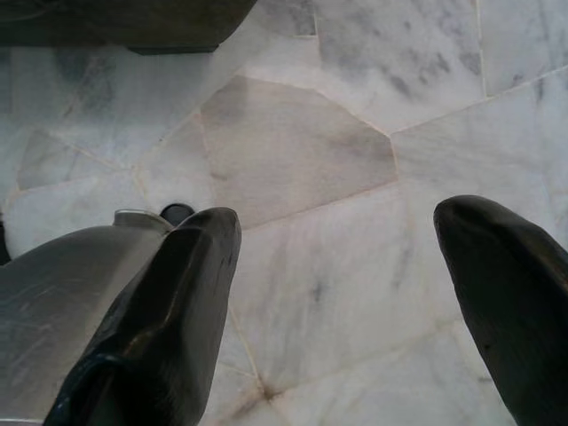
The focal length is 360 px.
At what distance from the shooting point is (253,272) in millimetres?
626

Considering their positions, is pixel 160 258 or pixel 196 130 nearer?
pixel 160 258

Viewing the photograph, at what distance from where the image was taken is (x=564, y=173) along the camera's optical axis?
0.721 metres

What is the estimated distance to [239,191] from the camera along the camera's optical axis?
1.992ft

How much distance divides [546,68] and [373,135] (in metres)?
0.373

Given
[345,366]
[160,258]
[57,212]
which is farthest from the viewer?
[345,366]

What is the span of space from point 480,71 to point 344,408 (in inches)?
27.05

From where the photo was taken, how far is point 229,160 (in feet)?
1.965

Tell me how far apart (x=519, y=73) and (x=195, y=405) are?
2.697ft

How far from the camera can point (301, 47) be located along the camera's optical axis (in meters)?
0.602

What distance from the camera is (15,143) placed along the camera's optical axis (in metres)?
0.544

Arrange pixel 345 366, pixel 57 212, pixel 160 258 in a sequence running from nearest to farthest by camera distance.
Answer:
1. pixel 160 258
2. pixel 57 212
3. pixel 345 366

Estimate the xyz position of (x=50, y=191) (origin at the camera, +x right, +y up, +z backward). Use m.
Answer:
(-0.360, 0.025, -0.556)

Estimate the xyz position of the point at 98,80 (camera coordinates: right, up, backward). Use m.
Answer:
(-0.284, 0.196, -0.556)

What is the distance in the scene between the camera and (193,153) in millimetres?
587

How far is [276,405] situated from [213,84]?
581mm

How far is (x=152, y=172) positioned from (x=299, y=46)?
0.320 m

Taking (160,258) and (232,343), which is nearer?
(160,258)

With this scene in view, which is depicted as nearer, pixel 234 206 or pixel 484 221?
pixel 484 221

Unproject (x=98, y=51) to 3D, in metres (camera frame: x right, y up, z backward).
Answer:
(-0.284, 0.240, -0.554)

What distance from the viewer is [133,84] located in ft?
1.846

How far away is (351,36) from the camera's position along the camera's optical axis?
614 mm

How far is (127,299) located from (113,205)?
0.569 meters
